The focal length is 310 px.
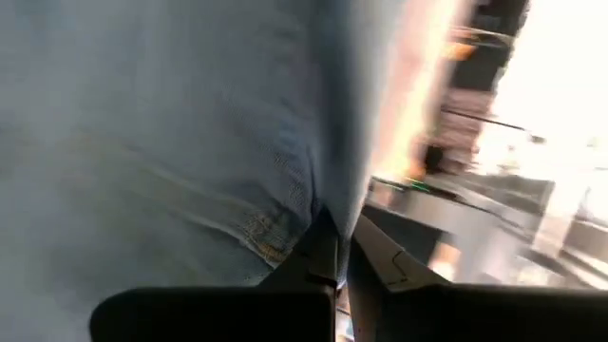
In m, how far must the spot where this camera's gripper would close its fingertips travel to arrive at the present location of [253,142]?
0.051

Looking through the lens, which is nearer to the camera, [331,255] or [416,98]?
[331,255]

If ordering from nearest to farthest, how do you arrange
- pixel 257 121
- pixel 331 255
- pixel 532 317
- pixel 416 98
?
pixel 532 317 → pixel 331 255 → pixel 257 121 → pixel 416 98

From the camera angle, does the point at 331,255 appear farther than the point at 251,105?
No

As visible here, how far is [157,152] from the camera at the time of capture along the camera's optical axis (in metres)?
0.139

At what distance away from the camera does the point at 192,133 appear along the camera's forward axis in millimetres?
136

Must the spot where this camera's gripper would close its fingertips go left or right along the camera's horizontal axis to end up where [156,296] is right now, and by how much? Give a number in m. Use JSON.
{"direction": "left", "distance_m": 0.027}

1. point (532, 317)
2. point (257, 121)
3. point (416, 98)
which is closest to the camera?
point (532, 317)

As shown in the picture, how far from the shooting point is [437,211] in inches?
120.80

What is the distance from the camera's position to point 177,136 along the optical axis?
0.137m

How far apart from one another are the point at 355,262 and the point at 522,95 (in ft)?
11.981

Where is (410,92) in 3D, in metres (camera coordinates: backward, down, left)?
(-0.537, -0.140, -0.185)

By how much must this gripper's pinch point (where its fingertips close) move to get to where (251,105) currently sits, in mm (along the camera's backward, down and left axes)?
(-22, -47, 33)

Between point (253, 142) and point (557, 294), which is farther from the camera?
point (253, 142)

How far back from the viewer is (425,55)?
540 mm

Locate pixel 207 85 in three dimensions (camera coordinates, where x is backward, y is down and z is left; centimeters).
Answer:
(-13.3, -3.7, 4.2)

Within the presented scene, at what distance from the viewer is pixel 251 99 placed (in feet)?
0.430

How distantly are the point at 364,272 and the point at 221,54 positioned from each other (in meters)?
0.107

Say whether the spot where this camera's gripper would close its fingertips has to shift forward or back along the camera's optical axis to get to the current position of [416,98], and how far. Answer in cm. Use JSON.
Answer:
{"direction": "forward", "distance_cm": 45.4}

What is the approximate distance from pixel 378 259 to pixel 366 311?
1.2 centimetres

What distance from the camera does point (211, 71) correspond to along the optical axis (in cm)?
13.2

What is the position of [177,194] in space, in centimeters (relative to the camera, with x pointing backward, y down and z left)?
(-14.0, 1.0, 5.8)

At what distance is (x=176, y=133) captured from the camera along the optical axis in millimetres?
137

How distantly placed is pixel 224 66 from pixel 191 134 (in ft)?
0.109

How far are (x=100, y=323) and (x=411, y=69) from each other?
0.555 metres

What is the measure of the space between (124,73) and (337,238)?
0.413ft

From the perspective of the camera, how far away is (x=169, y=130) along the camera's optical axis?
0.137m
